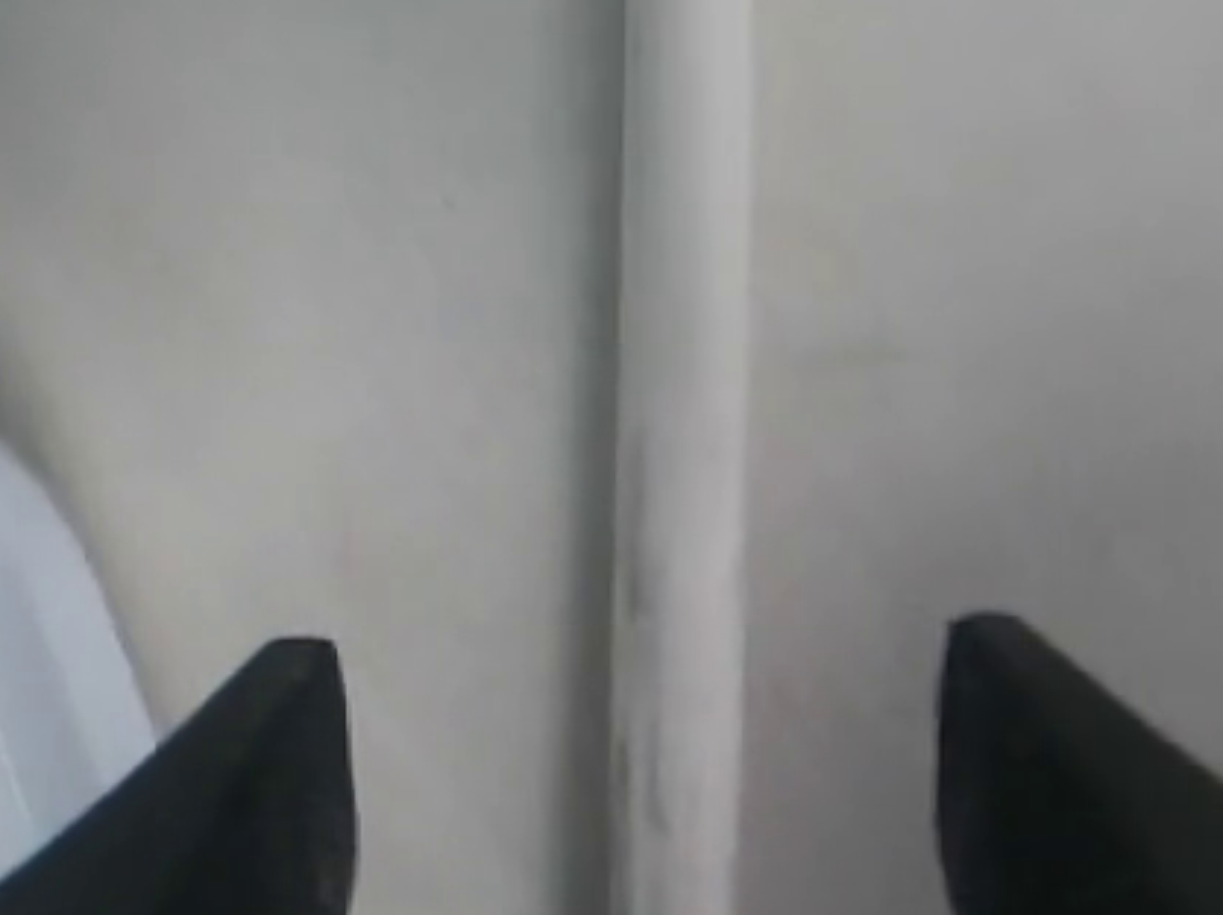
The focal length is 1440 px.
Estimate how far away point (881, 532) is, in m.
0.175
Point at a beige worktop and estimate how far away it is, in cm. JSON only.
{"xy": [1154, 127], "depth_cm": 18.1}
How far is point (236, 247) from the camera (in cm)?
17.3
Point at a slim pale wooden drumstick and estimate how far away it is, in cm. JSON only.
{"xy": [684, 277], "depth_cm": 17.4}
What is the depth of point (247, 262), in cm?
17.3
